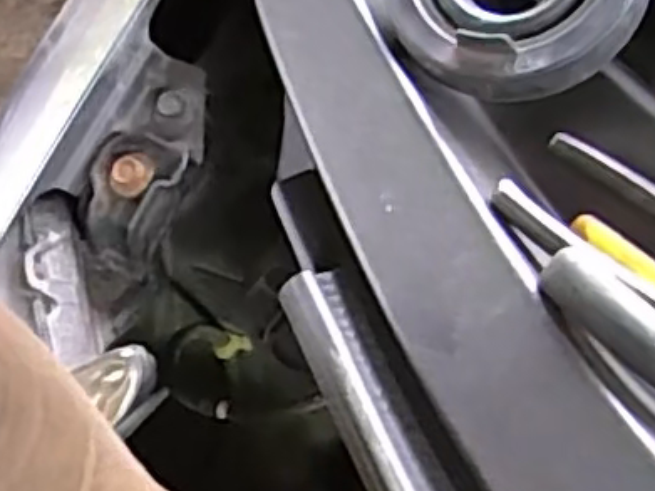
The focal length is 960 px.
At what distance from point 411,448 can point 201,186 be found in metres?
0.251

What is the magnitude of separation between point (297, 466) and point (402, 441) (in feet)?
0.921

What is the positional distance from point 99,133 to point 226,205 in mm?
118

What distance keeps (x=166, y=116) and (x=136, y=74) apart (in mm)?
20

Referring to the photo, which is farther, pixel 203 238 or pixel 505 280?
pixel 203 238

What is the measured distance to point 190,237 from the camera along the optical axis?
495 mm

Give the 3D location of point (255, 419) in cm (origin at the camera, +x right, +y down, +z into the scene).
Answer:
(-3.8, 9.4, 54.5)

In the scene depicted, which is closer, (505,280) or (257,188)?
(505,280)

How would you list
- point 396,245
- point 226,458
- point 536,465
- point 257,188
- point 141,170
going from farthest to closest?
point 226,458
point 257,188
point 141,170
point 396,245
point 536,465

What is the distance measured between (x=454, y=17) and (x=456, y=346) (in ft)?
0.354

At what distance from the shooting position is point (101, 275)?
39.1 cm

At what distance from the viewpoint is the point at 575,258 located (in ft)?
0.847

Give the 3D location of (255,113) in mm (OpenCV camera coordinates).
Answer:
(-36, -66, 486)

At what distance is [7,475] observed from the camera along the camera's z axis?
23.6 centimetres

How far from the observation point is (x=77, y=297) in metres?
0.370

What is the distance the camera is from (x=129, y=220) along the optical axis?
37.4cm

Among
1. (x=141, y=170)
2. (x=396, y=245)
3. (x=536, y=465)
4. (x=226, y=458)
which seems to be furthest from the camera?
(x=226, y=458)

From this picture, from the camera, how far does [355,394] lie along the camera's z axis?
10.92 inches

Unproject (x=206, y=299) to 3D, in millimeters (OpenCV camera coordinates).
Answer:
(-60, 26, 505)

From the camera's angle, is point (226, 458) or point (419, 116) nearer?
point (419, 116)

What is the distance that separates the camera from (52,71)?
39.4 centimetres

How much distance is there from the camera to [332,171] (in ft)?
0.998

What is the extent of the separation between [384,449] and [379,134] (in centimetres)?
9.5
